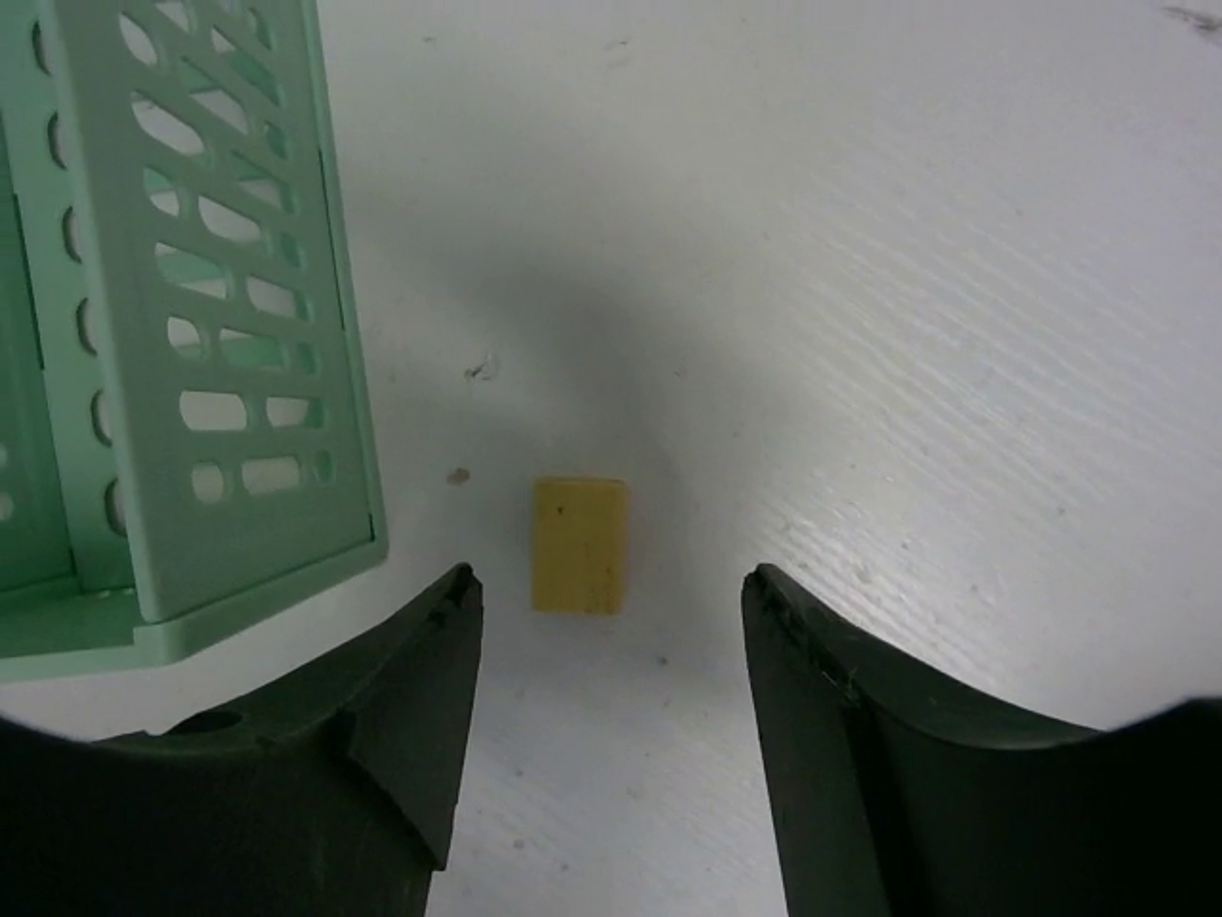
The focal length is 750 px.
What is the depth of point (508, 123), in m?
0.188
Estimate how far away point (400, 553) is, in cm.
19.5
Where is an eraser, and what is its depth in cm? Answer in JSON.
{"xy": [579, 545], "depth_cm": 18.7}
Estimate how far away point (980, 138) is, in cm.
18.5
